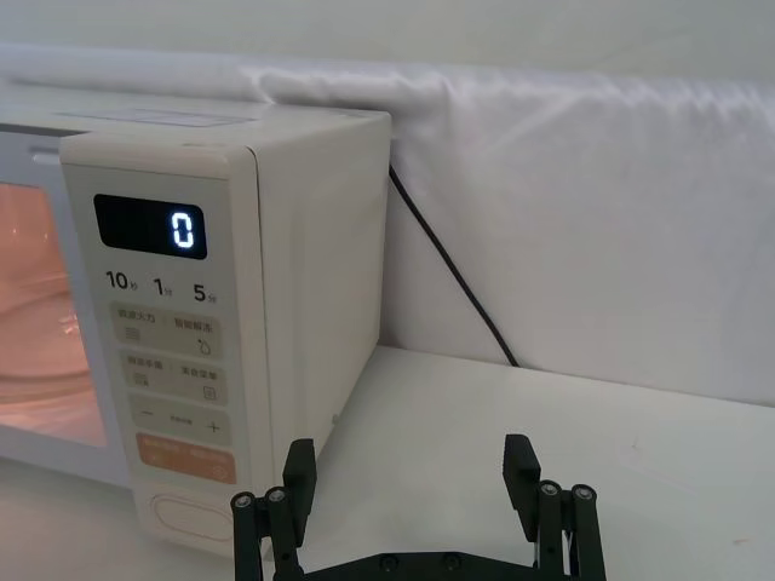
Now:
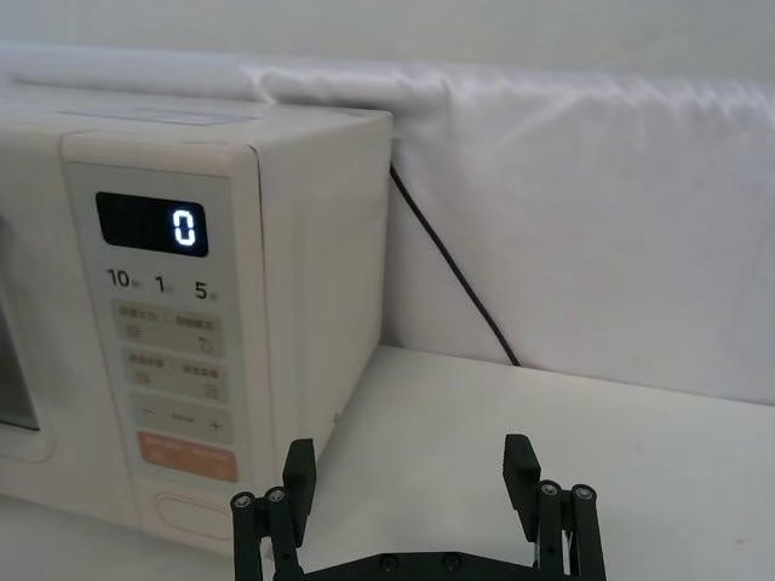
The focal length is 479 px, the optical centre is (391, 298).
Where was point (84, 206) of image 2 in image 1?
[82, 208]
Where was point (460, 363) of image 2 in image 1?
[459, 364]
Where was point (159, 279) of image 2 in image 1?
[157, 281]
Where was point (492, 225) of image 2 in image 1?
[490, 226]
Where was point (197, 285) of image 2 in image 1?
[196, 287]
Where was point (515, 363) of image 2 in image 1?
[513, 364]
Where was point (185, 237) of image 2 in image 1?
[184, 240]
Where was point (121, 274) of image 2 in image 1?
[120, 276]
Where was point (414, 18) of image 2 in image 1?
[413, 19]
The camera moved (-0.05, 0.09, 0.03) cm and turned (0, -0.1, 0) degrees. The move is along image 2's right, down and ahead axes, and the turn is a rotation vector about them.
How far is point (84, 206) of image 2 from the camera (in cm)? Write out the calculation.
Same point in image 1: (82, 208)
Lens distortion: small
With the camera's turn undone = (82, 208) rotated by (0, 0.1, 0) degrees = (83, 208)
Parallax in y = 208 − 206 = 2 px, too small to triangulate
Estimated depth ≈ 20.8 cm
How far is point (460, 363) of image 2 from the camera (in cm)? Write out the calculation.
Same point in image 1: (459, 364)
Lens distortion: small
With the camera's turn undone = (459, 364) rotated by (0, 0.1, 0) degrees = (460, 364)
Parallax in y = 364 − 363 = 1 px, too small to triangulate
Estimated depth ≈ 53.0 cm
